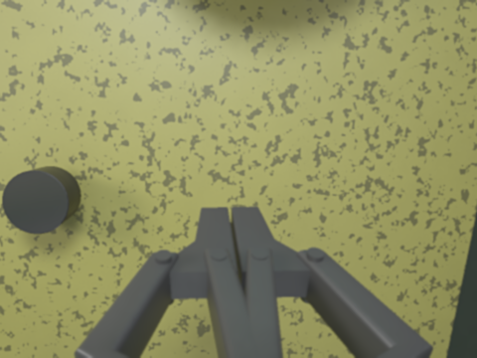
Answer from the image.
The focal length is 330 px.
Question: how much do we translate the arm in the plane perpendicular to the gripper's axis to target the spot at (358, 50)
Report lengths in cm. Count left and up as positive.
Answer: -8.0, 4.6

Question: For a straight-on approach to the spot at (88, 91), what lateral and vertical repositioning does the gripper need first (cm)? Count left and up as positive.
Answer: 7.2, 2.6

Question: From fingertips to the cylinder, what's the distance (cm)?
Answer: 10.4

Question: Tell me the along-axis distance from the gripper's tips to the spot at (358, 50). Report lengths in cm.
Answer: 10.2

